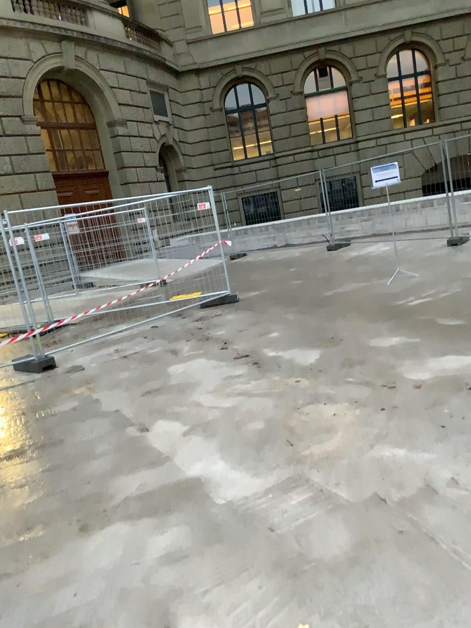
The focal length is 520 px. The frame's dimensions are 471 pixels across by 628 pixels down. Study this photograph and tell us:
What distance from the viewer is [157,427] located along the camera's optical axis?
388 centimetres

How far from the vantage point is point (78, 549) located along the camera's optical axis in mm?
2504

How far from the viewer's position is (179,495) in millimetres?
2842

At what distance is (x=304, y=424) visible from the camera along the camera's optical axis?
349cm

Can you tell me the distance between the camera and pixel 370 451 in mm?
2961

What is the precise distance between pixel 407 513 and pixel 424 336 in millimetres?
2895

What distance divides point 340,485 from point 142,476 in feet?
3.97

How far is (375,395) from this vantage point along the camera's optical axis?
377cm

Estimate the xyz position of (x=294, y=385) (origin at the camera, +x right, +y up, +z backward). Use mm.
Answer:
(495, -644, -4293)

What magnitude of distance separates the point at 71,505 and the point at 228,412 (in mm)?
1366

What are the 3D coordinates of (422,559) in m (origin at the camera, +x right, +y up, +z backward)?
(0.73, -0.98, -2.03)

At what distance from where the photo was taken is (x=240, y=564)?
2.19 m

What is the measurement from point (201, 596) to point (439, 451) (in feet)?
4.88

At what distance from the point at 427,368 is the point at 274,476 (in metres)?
1.81

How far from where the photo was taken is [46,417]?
4535mm

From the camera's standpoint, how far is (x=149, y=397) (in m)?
4.58

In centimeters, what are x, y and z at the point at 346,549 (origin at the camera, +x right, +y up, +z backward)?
(46, -101, -216)
